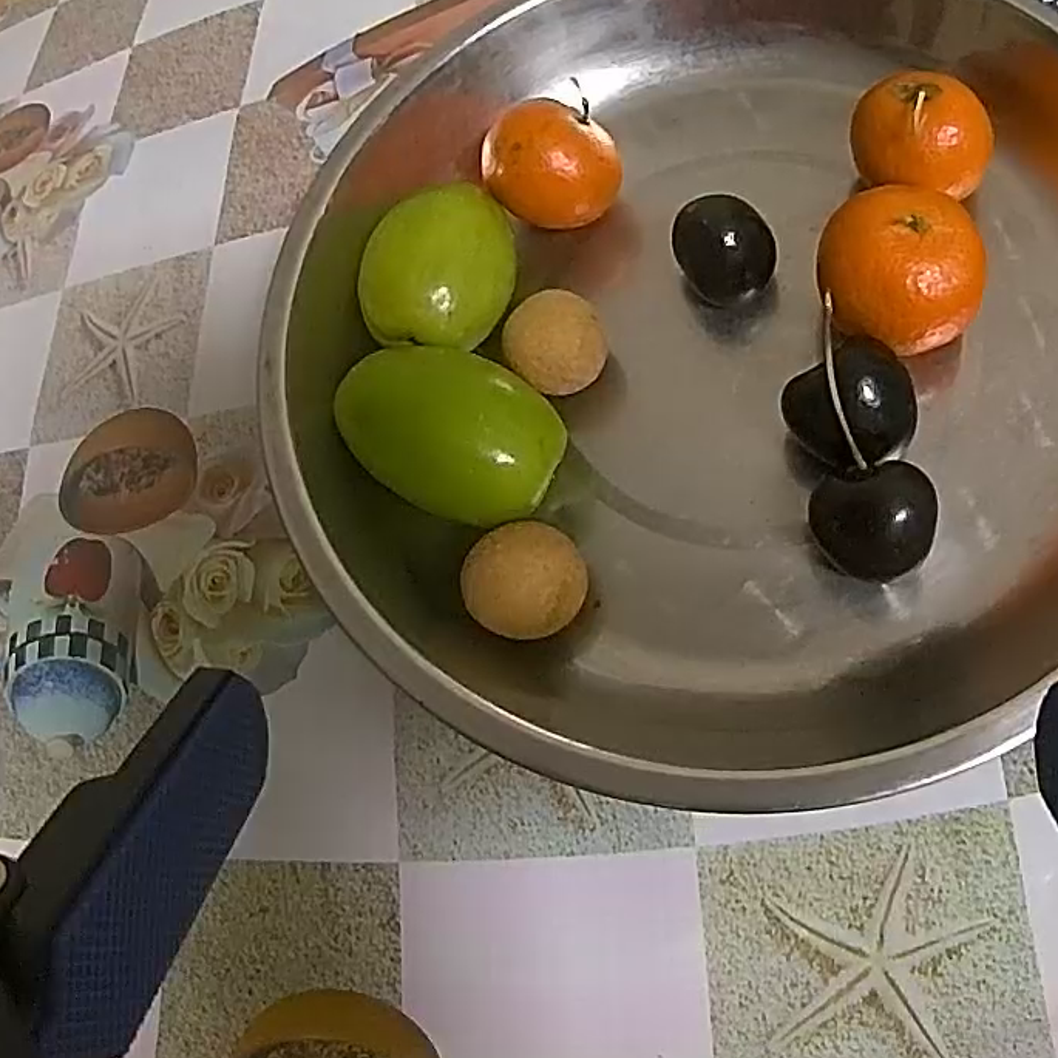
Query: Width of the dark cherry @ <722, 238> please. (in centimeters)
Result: 2.3 centimeters, roughly.
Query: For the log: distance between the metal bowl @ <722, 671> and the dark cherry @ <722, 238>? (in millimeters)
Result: That's roughly 100 millimeters.
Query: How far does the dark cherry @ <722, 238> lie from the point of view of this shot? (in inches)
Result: The depth is 8.8 inches.
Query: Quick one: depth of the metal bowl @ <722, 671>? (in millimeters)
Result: Estimated at 200 millimeters.
